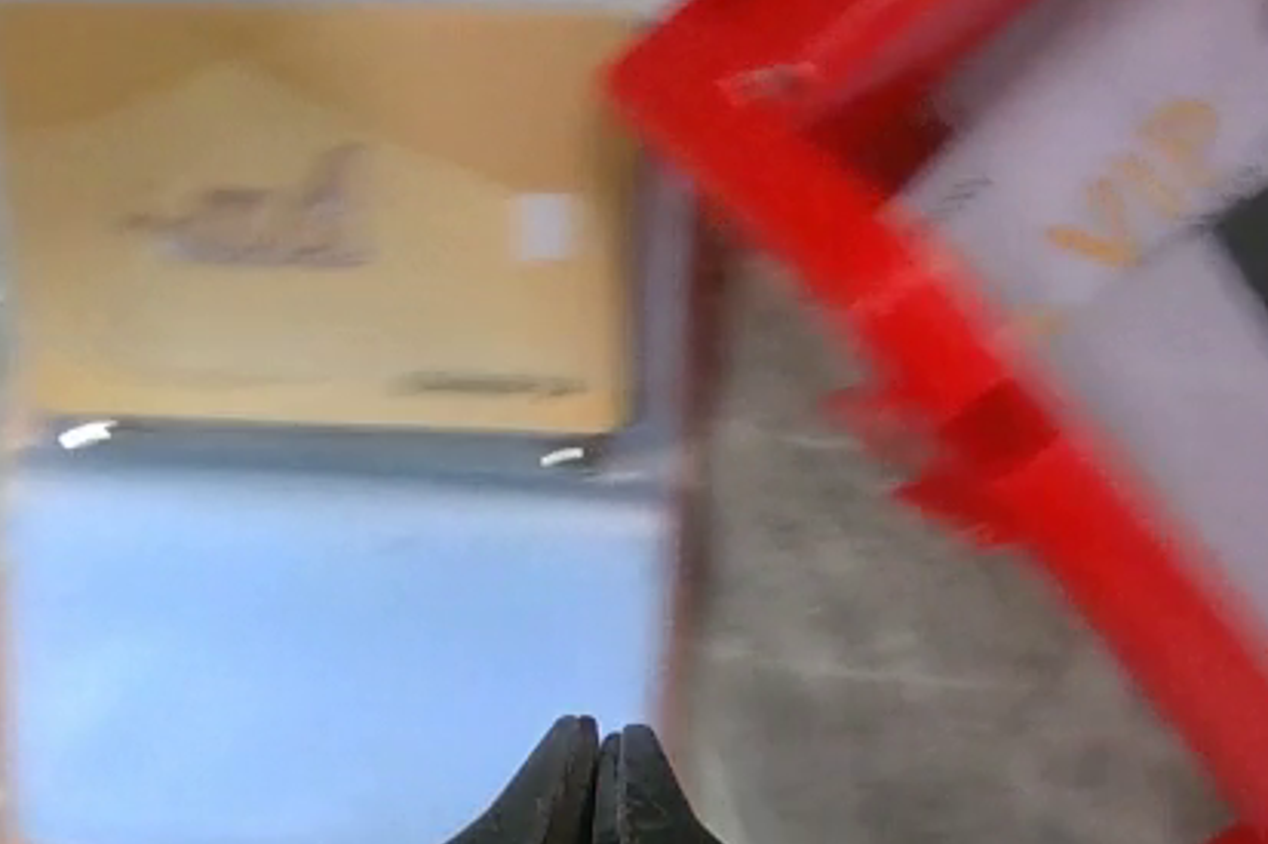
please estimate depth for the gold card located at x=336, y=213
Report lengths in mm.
160 mm.
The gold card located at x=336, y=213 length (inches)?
3.3 in.
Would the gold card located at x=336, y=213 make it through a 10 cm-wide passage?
Yes.
